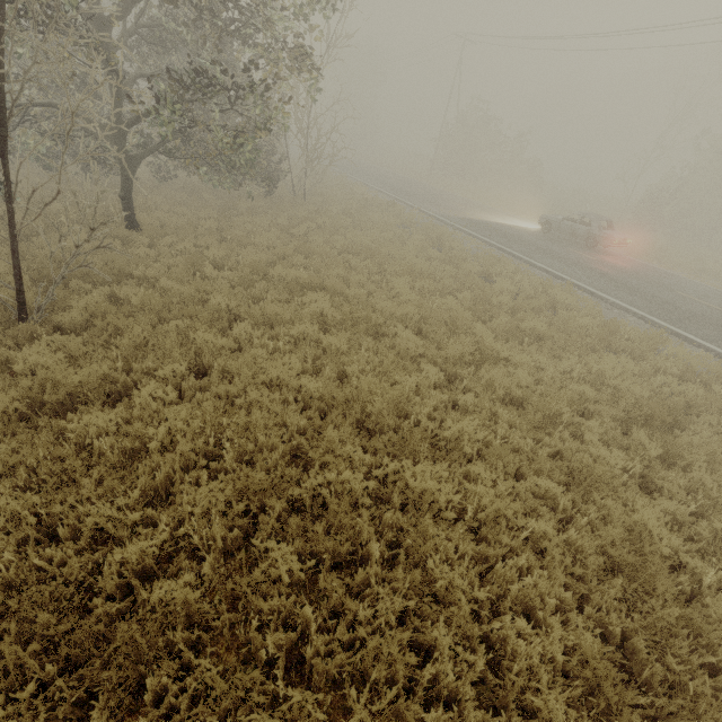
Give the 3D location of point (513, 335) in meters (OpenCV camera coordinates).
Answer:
(3.69, -0.61, 8.70)

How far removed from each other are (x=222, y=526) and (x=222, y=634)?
0.93m

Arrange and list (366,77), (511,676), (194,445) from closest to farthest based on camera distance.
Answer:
(511,676) < (194,445) < (366,77)

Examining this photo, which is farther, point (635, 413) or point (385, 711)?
point (635, 413)

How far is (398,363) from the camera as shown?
645cm

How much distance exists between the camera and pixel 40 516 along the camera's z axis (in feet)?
12.1

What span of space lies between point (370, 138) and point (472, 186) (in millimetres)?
31920

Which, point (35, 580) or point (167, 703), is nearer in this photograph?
point (167, 703)

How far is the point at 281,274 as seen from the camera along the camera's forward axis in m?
9.49

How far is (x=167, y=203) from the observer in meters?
14.2

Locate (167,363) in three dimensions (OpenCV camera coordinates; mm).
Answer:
(-3193, 47, 5957)

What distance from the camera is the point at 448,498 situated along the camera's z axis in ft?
14.0

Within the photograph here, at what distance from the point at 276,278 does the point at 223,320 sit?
2823mm

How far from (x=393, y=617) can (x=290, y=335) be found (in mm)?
5406

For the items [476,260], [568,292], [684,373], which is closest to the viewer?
[684,373]

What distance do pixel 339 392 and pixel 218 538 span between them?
2582 millimetres

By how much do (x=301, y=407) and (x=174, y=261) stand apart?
6804 mm

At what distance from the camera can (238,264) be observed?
433 inches

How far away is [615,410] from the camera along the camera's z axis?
6.53 meters

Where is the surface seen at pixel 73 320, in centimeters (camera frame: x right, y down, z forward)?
(-530, -74, 666)

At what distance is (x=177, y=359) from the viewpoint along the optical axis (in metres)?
5.98

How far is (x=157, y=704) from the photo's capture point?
2891 millimetres

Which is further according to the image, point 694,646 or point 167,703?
point 694,646
